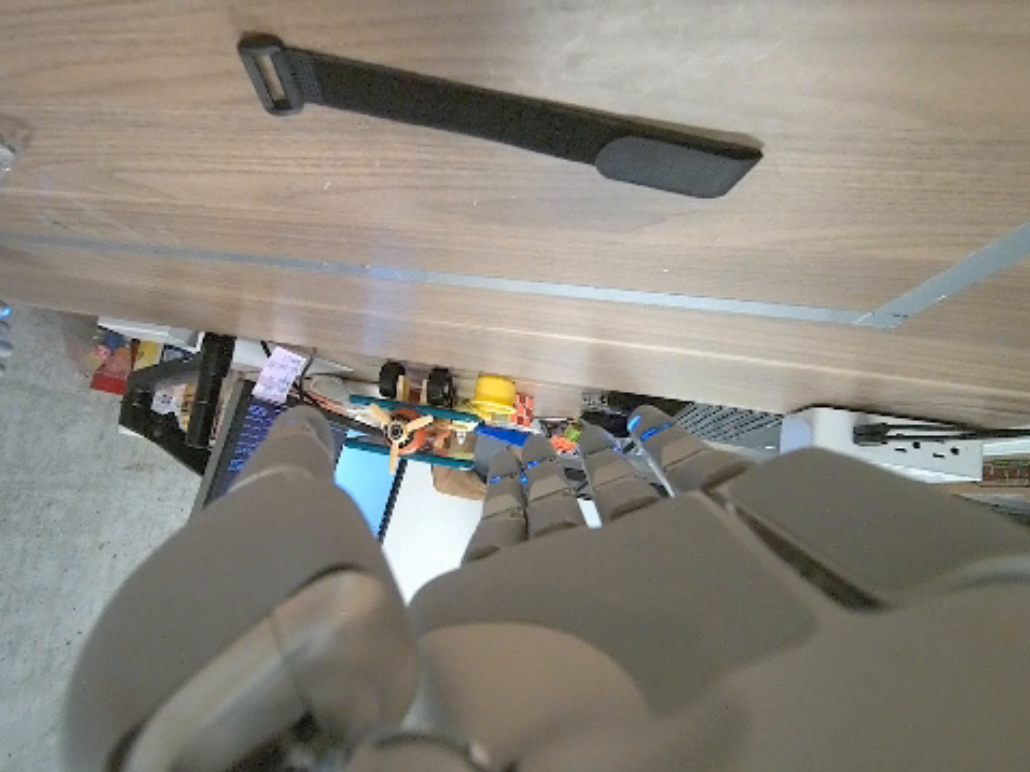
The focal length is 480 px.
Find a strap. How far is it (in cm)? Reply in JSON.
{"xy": [494, 115], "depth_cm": 18.8}
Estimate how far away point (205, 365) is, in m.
0.744
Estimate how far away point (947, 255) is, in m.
0.220
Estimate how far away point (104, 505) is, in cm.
122.0
